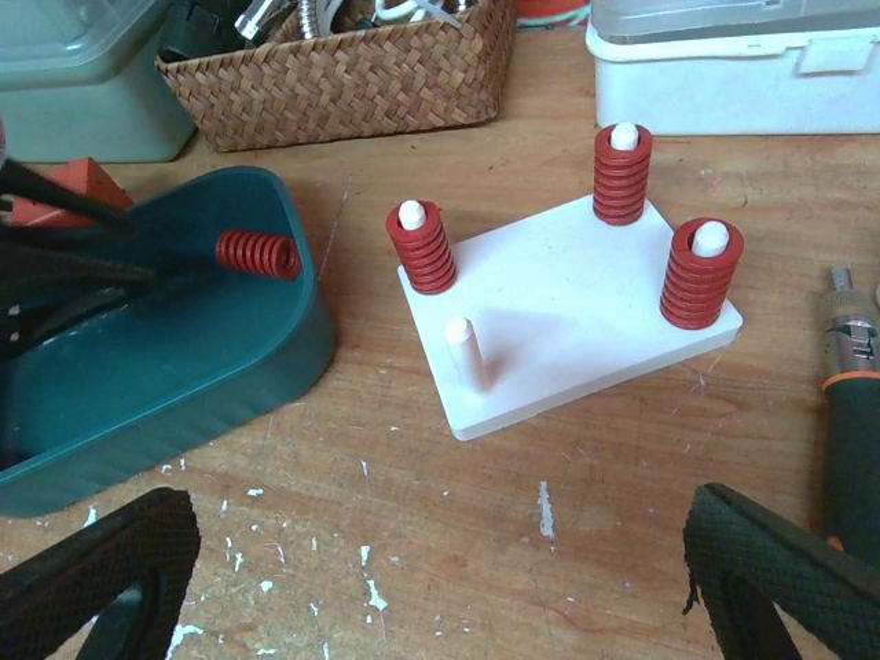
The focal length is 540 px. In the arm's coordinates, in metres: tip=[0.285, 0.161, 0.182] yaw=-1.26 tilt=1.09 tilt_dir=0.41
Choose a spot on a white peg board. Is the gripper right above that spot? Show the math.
White peg board: at (571, 310)
Going straight down, the gripper lands at: (517, 622)
Offset right in the image: about 0.042 m
Offset up in the image: about 0.150 m
Image right, in the arm's axes = (cos(yaw), sin(yaw)) = (cos(-1.26), sin(-1.26)) = (0.306, -0.952)
Image up, in the arm's axes = (-sin(yaw), cos(yaw)) = (0.952, 0.306)
Move = offset right * image right + offset up * image up = 0.042 * (0.306, -0.952) + 0.150 * (0.952, 0.306) = (0.156, 0.006) m
New position = tip + move = (0.285, 0.161) + (0.156, 0.006) = (0.441, 0.167) m
Distance to move = sqrt(0.156^2 + 0.006^2) = 0.156 m
Lined up (within 0.02 m)? 0.156 >= 0.02, so no
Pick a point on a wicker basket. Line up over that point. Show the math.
Wicker basket: at (344, 76)
Going straight down, the gripper lands at: (517, 622)
Offset right in the image: about -0.093 m
Offset up in the image: about 0.342 m
Image right, in the arm's axes = (cos(yaw), sin(yaw)) = (cos(-1.26), sin(-1.26)) = (0.306, -0.952)
Image up, in the arm's axes = (-sin(yaw), cos(yaw)) = (0.952, 0.306)
Move = offset right * image right + offset up * image up = -0.093 * (0.306, -0.952) + 0.342 * (0.952, 0.306) = (0.297, 0.193) m
New position = tip + move = (0.285, 0.161) + (0.297, 0.193) = (0.582, 0.354) m
Distance to move = sqrt(0.297^2 + 0.193^2) = 0.354 m
Lined up before moving (within 0.02 m)? 0.354 >= 0.02, so no
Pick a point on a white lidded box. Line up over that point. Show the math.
White lidded box: at (729, 62)
Going straight down, the gripper lands at: (517, 622)
Offset right in the image: about 0.151 m
Offset up in the image: about 0.281 m
Image right, in the arm's axes = (cos(yaw), sin(yaw)) = (cos(-1.26), sin(-1.26)) = (0.306, -0.952)
Image up, in the arm's axes = (-sin(yaw), cos(yaw)) = (0.952, 0.306)
Move = offset right * image right + offset up * image up = 0.151 * (0.306, -0.952) + 0.281 * (0.952, 0.306) = (0.314, -0.058) m
New position = tip + move = (0.285, 0.161) + (0.314, -0.058) = (0.599, 0.103) m
Distance to move = sqrt(0.314^2 + (-0.058)^2) = 0.319 m
Lined up before moving (within 0.02 m)? 0.319 >= 0.02, so no
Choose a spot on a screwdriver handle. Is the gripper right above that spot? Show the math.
Screwdriver handle: at (850, 399)
Going straight down, the gripper lands at: (517, 622)
Offset right in the image: about 0.153 m
Offset up in the image: about 0.082 m
Image right, in the arm's axes = (cos(yaw), sin(yaw)) = (cos(-1.26), sin(-1.26)) = (0.306, -0.952)
Image up, in the arm's axes = (-sin(yaw), cos(yaw)) = (0.952, 0.306)
Move = offset right * image right + offset up * image up = 0.153 * (0.306, -0.952) + 0.082 * (0.952, 0.306) = (0.125, -0.121) m
New position = tip + move = (0.285, 0.161) + (0.125, -0.121) = (0.410, 0.040) m
Distance to move = sqrt(0.125^2 + (-0.121)^2) = 0.174 m
Lined up (within 0.02 m)? 0.174 >= 0.02, so no
